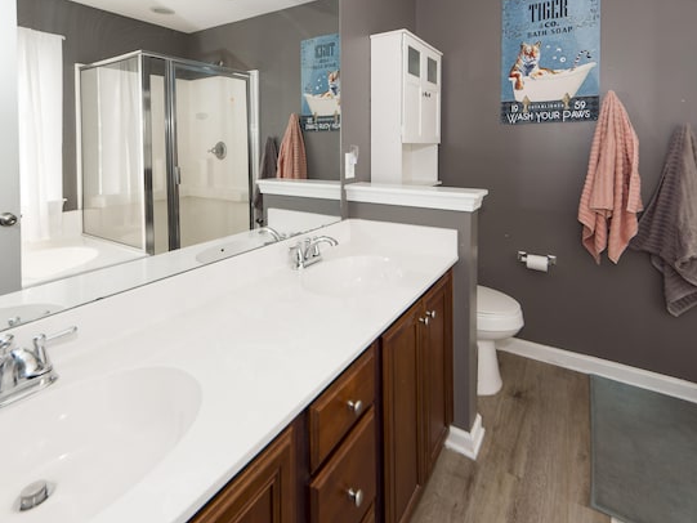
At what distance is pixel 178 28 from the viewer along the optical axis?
4.07 feet

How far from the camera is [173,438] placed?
2.73 ft

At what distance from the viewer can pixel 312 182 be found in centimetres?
190

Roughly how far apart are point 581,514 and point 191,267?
1.58 metres

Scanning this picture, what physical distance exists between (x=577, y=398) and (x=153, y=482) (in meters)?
2.28

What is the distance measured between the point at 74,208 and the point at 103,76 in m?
0.31

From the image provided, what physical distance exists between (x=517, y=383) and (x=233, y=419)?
2111mm

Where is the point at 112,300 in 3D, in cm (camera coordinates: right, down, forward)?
(-56, 9, 112)

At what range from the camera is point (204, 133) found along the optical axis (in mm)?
1343

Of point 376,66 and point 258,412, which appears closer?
point 258,412

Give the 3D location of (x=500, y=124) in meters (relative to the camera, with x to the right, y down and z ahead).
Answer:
(0.89, -0.80, 2.65)

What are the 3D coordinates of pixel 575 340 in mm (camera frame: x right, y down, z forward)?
(1323, 462, 2613)

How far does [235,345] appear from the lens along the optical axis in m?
1.08

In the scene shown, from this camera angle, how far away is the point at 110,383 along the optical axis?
3.03 ft

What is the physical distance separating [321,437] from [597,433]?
5.46 ft

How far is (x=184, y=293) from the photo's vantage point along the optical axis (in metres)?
1.32

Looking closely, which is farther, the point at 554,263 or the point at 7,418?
the point at 554,263

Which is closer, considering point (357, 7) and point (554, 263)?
point (357, 7)

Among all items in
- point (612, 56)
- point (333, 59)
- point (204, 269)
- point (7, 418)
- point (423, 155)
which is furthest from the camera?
point (423, 155)

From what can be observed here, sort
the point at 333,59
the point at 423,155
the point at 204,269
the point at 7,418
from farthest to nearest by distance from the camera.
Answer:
the point at 423,155
the point at 333,59
the point at 204,269
the point at 7,418

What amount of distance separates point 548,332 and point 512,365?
0.95ft

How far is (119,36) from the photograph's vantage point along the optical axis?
110 centimetres

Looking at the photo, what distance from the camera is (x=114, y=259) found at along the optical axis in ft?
3.82
